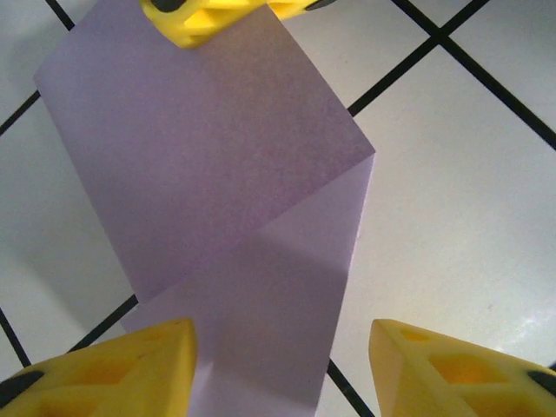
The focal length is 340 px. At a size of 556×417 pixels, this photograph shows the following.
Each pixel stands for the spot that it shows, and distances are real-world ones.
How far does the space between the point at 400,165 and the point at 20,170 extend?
15.6 cm

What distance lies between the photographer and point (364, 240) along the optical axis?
0.114m

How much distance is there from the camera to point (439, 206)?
0.362 ft

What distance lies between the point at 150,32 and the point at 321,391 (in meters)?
0.126

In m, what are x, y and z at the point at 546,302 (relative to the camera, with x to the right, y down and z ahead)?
(0.081, 0.027, 0.101)

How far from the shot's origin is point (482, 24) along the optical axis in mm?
113

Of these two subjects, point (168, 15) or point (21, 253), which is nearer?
point (168, 15)

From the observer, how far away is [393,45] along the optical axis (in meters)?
0.118

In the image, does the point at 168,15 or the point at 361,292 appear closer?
the point at 168,15

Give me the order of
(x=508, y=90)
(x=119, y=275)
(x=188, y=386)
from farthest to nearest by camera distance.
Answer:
(x=119, y=275) → (x=508, y=90) → (x=188, y=386)

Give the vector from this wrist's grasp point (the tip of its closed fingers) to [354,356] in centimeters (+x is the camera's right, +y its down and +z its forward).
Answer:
(2.4, 1.3, 1.8)

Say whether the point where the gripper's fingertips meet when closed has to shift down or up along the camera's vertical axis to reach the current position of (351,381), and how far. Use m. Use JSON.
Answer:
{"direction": "down", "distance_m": 0.022}

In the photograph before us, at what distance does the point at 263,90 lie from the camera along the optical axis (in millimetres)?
84

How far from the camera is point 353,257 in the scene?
0.115 m

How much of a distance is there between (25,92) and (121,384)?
0.490 feet

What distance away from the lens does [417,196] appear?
11.2cm

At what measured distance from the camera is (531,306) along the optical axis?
0.335ft

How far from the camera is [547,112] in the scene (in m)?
0.106

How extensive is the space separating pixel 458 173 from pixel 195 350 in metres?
0.097

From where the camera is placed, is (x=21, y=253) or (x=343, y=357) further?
(x=21, y=253)

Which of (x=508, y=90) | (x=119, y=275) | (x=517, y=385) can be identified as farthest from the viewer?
(x=119, y=275)

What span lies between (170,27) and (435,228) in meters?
0.094

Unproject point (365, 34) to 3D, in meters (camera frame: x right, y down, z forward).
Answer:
(0.031, -0.062, 0.121)

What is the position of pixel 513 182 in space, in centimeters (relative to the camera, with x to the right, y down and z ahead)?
(7.4, -0.9, 10.6)

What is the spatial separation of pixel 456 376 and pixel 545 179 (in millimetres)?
70

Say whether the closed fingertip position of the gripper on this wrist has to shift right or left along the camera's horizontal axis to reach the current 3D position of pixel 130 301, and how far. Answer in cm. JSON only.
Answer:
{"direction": "left", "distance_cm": 5.7}

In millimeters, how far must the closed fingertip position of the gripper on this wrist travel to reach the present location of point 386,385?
29
